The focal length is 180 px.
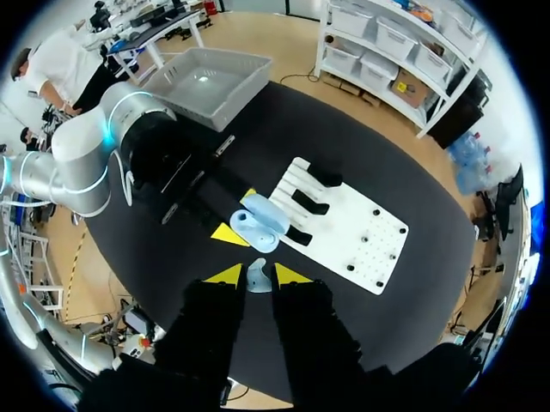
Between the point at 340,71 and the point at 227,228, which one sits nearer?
the point at 227,228

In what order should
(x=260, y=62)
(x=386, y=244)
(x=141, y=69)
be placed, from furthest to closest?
(x=141, y=69) > (x=260, y=62) > (x=386, y=244)

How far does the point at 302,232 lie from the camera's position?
29.6 cm

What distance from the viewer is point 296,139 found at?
0.373 metres

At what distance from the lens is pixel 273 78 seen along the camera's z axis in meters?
1.425

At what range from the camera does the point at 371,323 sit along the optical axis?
10.22 inches

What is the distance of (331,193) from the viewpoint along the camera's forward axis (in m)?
0.331

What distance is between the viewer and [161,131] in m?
0.134

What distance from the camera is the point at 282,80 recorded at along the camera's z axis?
4.628 ft

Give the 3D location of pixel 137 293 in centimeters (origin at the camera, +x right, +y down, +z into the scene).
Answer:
(-29.5, 21.7, 30.6)

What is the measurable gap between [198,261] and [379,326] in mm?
404

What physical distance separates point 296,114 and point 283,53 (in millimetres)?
1851

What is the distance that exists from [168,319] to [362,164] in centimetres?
53.9

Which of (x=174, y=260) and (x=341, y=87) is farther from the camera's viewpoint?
(x=341, y=87)

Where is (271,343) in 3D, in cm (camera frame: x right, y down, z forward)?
(1.5, 27.7, 27.0)

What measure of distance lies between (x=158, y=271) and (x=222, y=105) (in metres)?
0.371

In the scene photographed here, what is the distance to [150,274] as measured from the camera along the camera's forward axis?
31.7cm
